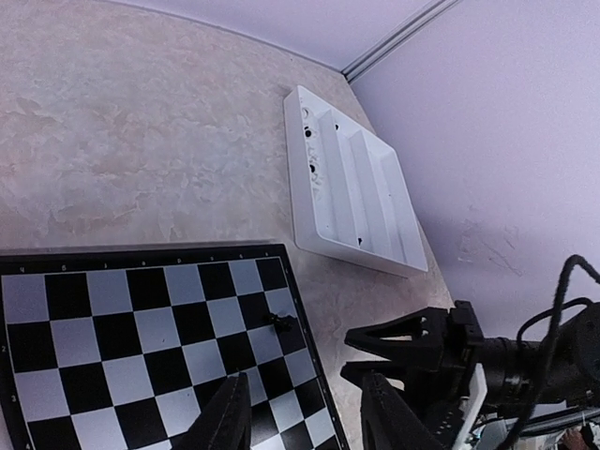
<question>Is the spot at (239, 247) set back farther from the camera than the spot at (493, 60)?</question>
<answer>No.</answer>
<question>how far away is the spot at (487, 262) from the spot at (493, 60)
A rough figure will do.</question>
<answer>Roughly 45 centimetres.</answer>
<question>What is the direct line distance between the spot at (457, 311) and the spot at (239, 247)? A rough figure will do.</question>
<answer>Roughly 20 centimetres.</answer>
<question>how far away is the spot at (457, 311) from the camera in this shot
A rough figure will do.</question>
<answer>Roughly 24 centimetres.</answer>
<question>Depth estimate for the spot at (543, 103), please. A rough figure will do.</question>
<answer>Roughly 53 centimetres.</answer>
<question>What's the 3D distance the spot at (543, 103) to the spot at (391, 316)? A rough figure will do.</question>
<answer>Roughly 54 centimetres.</answer>
